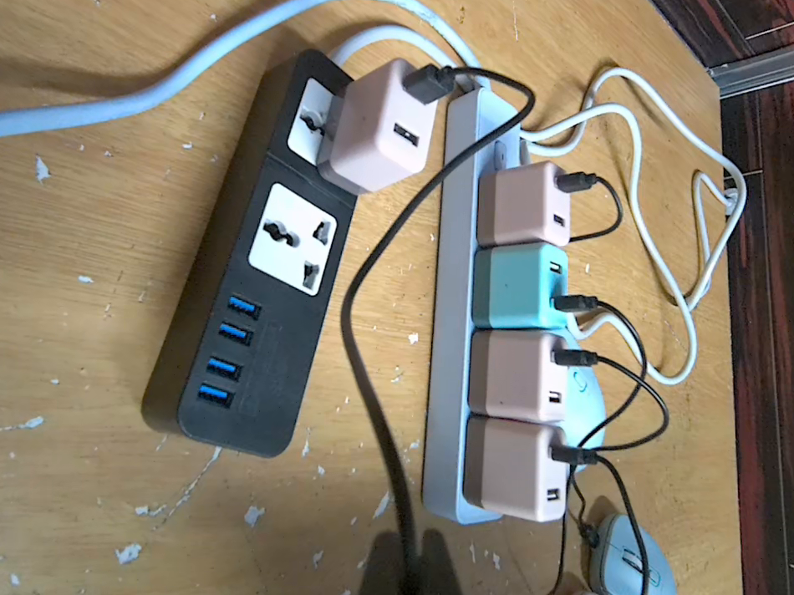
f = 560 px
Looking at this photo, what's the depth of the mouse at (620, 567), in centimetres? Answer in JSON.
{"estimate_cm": 40.2}
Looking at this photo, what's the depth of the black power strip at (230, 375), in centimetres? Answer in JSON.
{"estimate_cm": 20.5}
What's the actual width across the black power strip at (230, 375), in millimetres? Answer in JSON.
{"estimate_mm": 54}
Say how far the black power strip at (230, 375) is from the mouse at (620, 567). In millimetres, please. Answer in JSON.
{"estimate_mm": 342}
